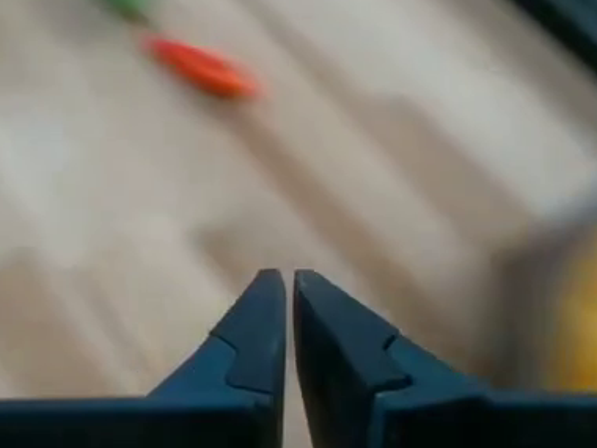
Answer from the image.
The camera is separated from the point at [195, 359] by 66 millimetres.
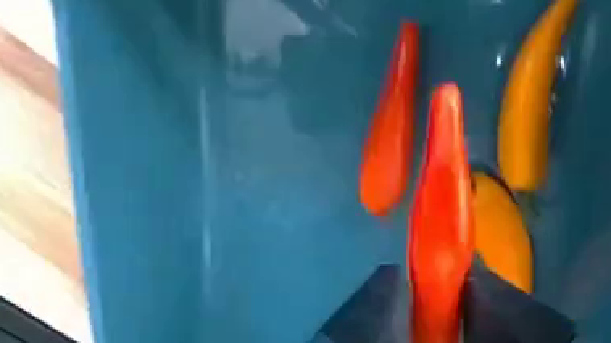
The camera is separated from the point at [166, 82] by 151 millimetres.
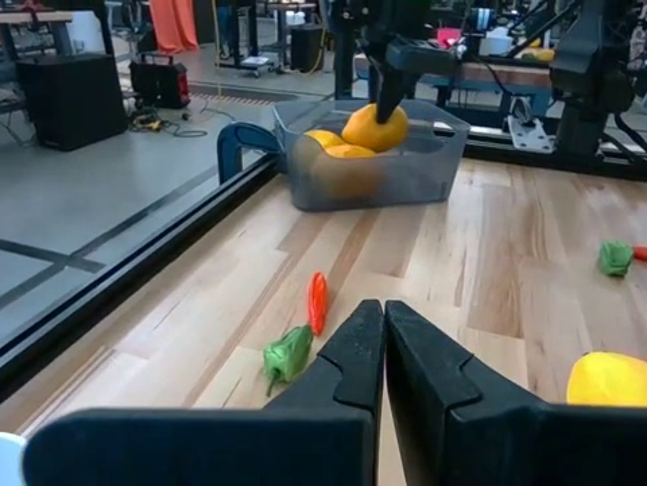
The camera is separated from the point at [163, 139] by 3483 millimetres.
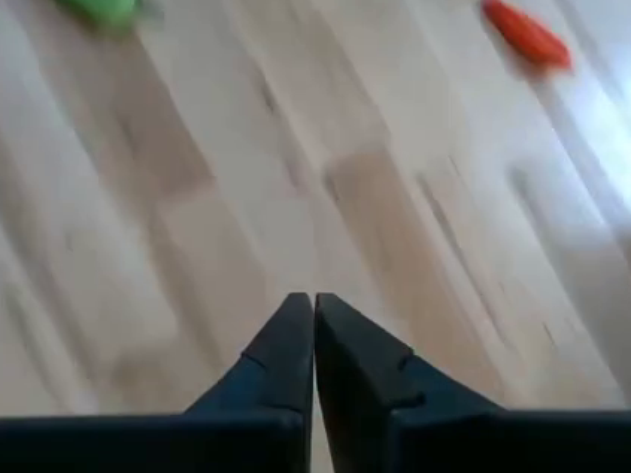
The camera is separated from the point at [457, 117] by 256 millimetres.
